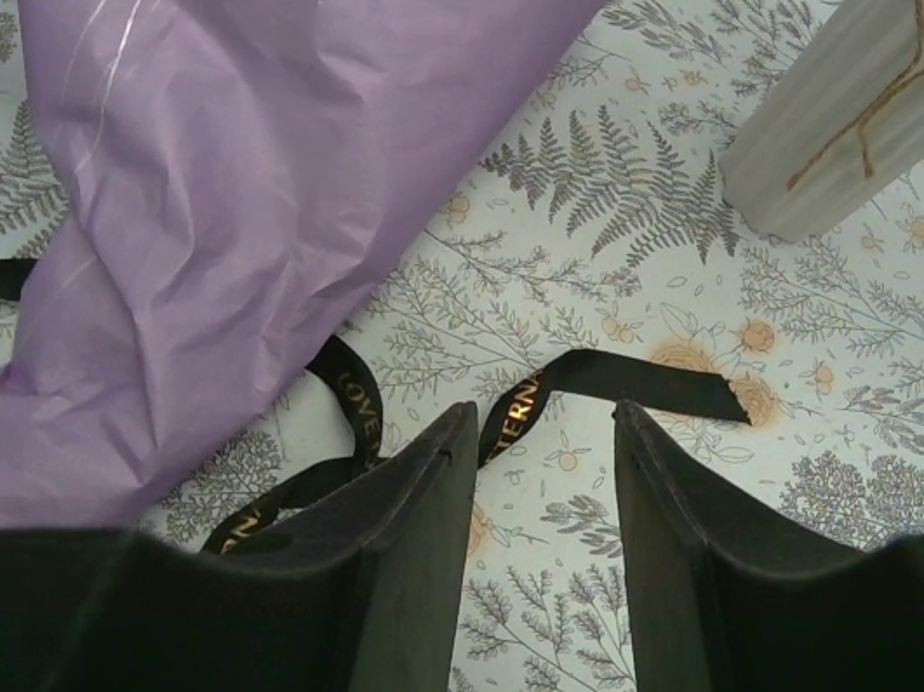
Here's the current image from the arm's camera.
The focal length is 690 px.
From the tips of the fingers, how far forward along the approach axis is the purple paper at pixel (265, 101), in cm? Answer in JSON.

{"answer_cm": 16.8}

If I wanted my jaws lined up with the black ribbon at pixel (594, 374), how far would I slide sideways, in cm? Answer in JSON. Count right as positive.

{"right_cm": 2.4}

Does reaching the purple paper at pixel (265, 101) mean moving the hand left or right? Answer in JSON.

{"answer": "left"}

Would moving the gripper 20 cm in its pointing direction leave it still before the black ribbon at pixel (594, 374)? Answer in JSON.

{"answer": false}

